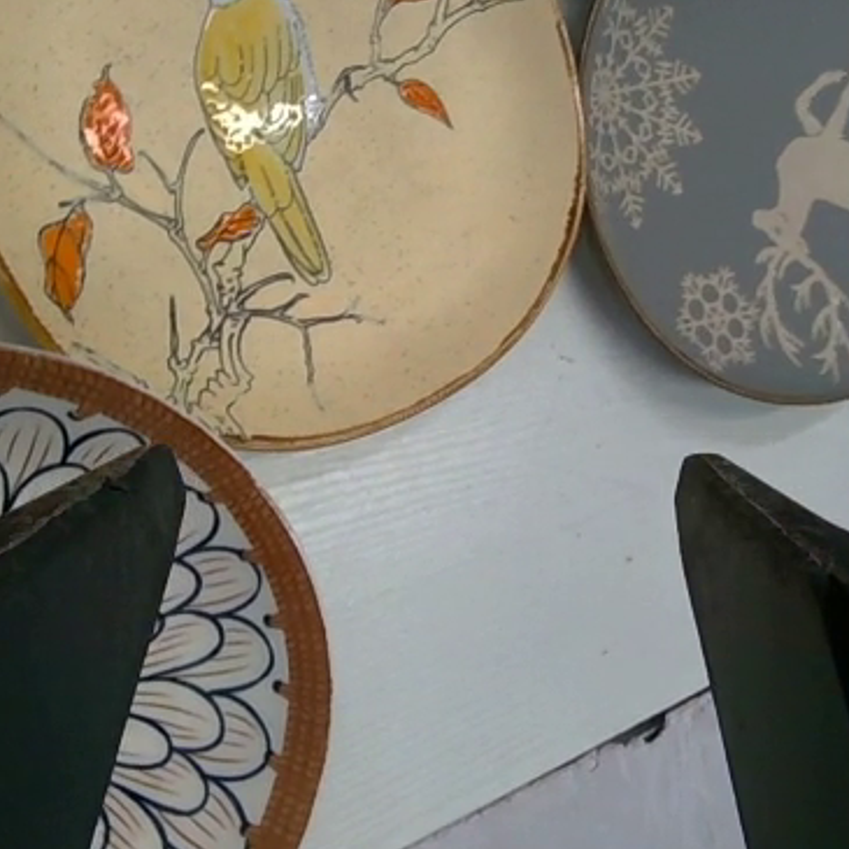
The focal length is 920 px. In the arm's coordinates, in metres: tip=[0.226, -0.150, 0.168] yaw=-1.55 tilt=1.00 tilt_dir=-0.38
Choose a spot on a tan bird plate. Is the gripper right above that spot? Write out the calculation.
Tan bird plate: at (245, 56)
Spot straight below the gripper: (224, 433)
Gap right in the image ~ 0.013 m
Gap up in the image ~ 0.111 m
Image right, in the arm's axes = (cos(yaw), sin(yaw)) = (cos(-1.55), sin(-1.55)) = (0.021, -1.000)
Image up, in the arm's axes = (-sin(yaw), cos(yaw)) = (1.000, 0.021)
Move = gap right * image right + gap up * image up = 0.013 * (0.021, -1.000) + 0.111 * (1.000, 0.021) = (0.111, -0.011) m
Goal = tip + move = (0.226, -0.150) + (0.111, -0.011) = (0.337, -0.161) m
Distance to move = sqrt(0.111**2 + (-0.011)**2) = 0.112 m
Lined up (within 0.02 m)? 0.112 >= 0.02, so no
